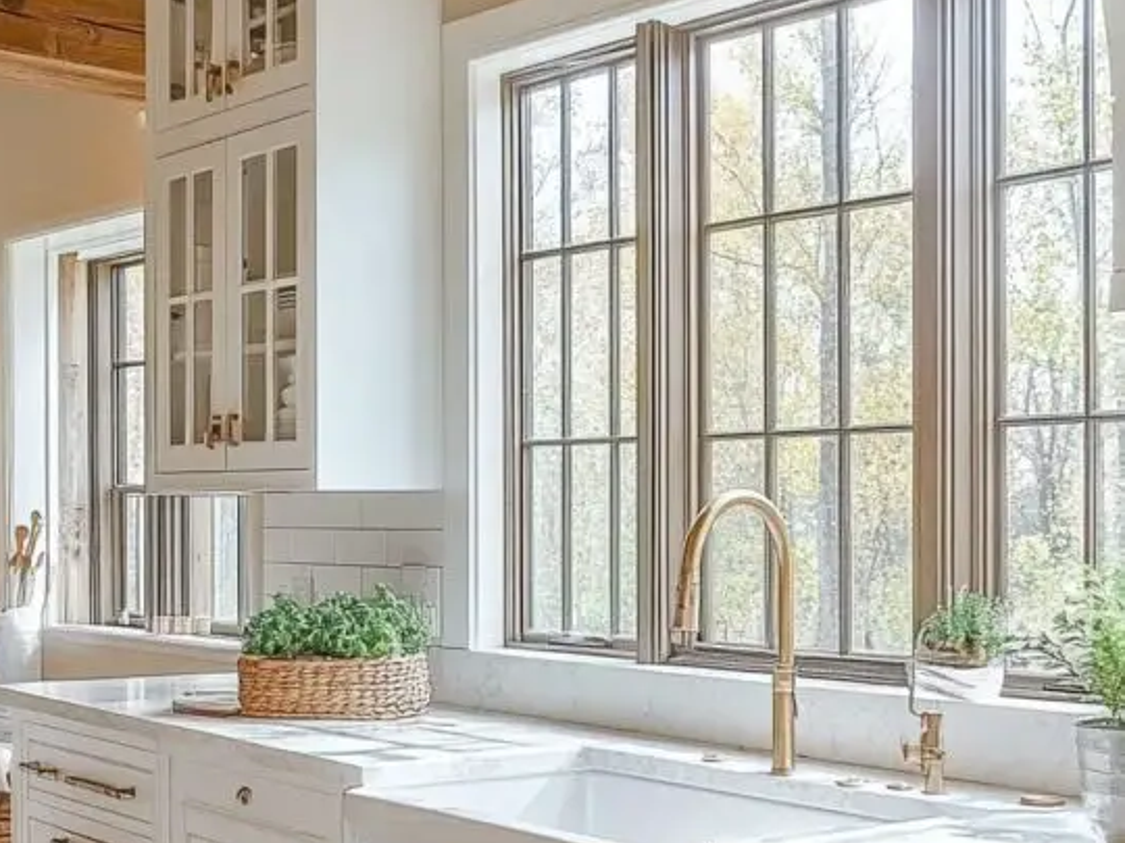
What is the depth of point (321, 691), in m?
3.557
